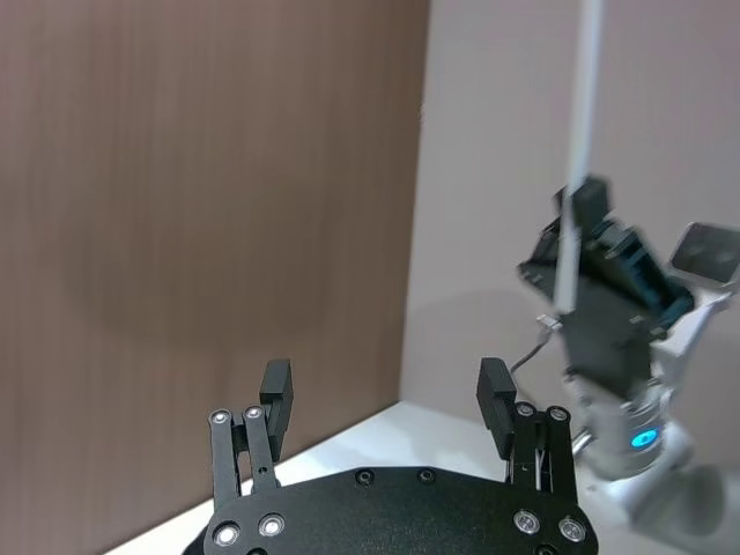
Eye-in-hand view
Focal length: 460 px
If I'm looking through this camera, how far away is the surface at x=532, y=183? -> 67.3 cm
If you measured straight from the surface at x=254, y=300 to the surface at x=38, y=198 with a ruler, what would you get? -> 24.3 cm
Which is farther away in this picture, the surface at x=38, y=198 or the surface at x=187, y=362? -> The surface at x=187, y=362
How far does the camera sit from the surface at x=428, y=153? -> 75.2 cm
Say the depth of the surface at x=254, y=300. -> 53.4 cm
